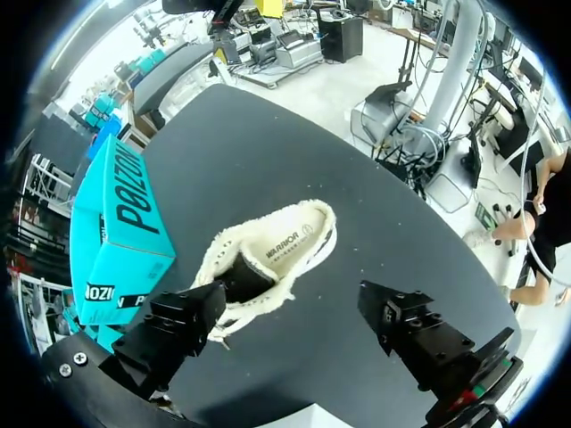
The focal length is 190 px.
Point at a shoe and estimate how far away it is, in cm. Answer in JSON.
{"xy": [280, 251], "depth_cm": 24.9}
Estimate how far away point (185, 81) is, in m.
1.905
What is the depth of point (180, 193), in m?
0.348
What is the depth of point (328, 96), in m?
1.320
